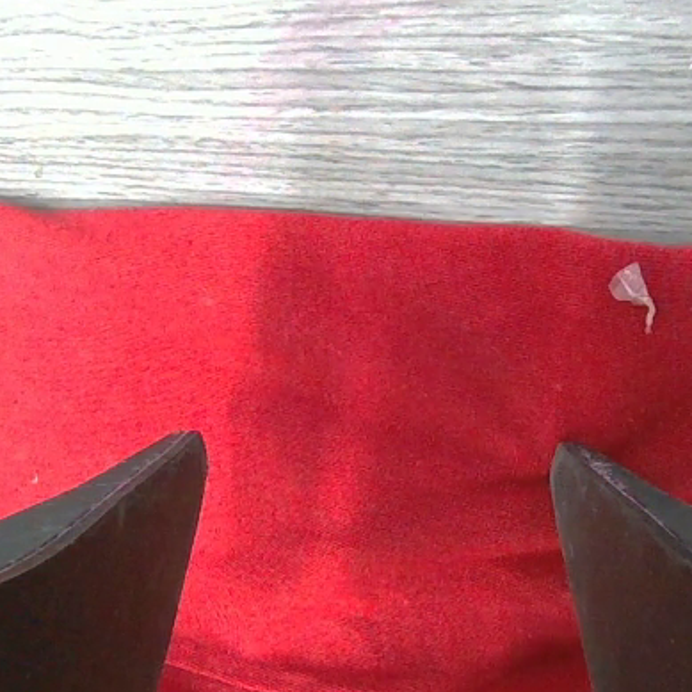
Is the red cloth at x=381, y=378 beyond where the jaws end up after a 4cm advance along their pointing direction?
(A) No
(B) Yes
A
